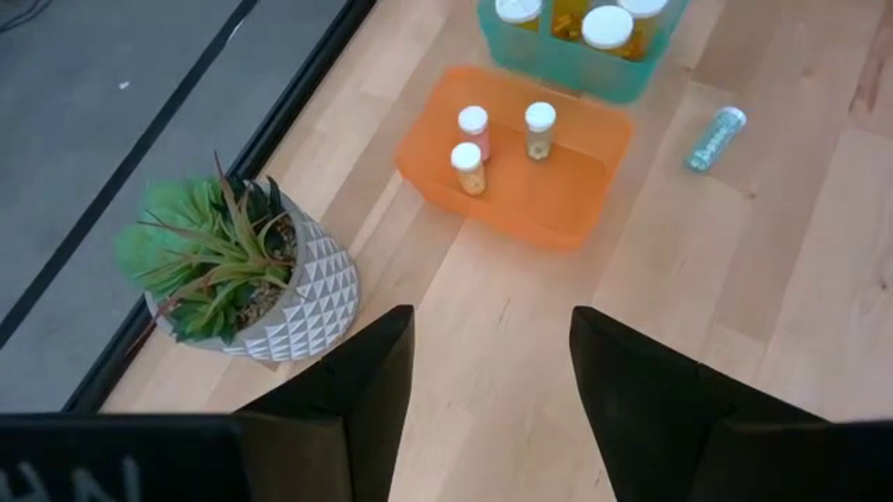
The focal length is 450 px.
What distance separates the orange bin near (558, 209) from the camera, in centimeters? Close to 44.0 cm.
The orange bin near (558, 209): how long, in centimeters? Probably 19.6 cm.
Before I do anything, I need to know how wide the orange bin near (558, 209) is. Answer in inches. 5.3 in or so.
